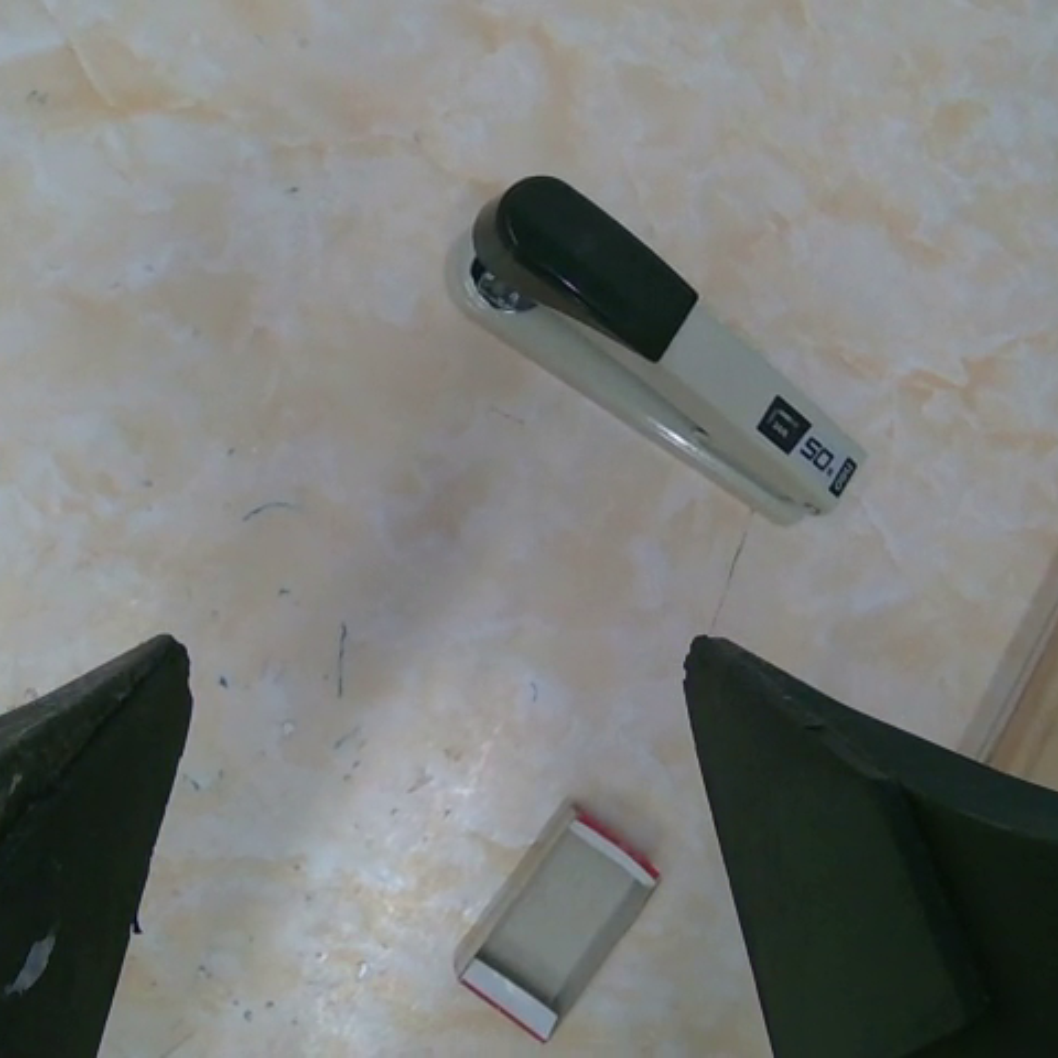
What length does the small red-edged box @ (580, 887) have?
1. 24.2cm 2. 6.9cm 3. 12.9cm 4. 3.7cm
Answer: 2
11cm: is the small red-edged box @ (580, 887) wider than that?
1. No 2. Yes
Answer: 1
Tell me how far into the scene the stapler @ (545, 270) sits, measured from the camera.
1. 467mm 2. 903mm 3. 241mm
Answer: 3
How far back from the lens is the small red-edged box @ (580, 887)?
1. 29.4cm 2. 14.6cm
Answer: 1
